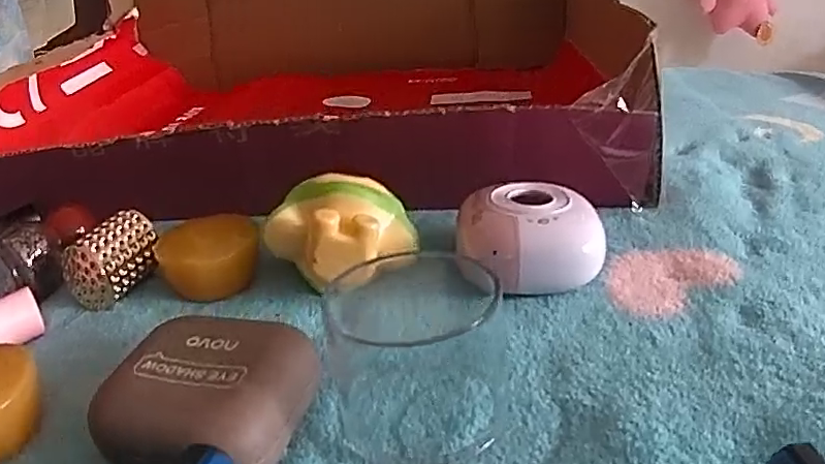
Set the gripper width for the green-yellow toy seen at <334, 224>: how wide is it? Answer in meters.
0.042 m
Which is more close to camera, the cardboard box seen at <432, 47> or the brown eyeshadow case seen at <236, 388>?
The brown eyeshadow case
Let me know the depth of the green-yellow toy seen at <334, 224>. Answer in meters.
0.173 m
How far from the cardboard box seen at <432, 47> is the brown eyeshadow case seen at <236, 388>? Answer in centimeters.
38.0 cm
